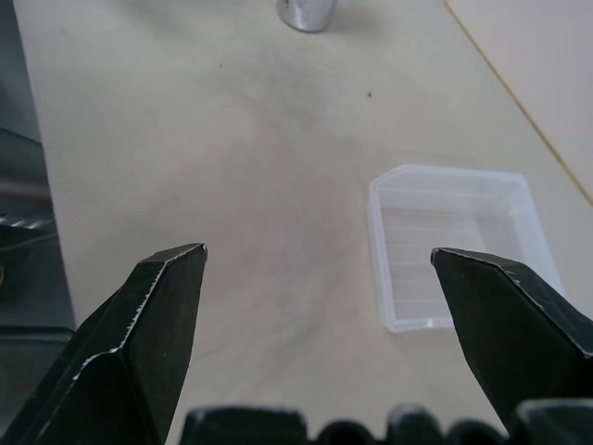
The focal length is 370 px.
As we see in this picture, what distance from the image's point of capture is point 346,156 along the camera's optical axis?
0.285 m

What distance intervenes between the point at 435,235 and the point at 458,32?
0.254m

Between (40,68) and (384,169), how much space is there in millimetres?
268

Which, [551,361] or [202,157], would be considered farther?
[202,157]

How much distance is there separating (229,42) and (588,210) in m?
0.345

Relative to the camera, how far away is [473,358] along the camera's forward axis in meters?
0.085

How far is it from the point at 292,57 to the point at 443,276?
273 mm

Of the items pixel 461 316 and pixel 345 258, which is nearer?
pixel 461 316

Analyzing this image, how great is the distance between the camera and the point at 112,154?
0.247 meters

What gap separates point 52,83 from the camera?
26.1 centimetres

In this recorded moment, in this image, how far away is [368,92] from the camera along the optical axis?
1.046ft

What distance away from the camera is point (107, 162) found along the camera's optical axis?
0.244m

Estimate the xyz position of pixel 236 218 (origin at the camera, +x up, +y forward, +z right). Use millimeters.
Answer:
(2, 245, -37)

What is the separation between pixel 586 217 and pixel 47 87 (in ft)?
1.451

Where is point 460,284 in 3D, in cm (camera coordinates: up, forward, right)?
(-1.5, 8.9, 4.2)

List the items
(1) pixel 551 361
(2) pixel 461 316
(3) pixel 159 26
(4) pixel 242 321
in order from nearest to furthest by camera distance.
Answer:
(1) pixel 551 361 < (2) pixel 461 316 < (4) pixel 242 321 < (3) pixel 159 26

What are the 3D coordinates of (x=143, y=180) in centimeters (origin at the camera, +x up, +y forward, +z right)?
(2.8, 24.3, -9.9)

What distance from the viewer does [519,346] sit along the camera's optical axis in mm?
69

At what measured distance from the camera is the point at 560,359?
2.38 inches

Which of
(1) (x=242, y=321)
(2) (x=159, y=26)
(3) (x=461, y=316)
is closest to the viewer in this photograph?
(3) (x=461, y=316)

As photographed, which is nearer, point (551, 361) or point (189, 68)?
point (551, 361)

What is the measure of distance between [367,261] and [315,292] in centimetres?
4.4

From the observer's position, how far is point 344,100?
30.9cm
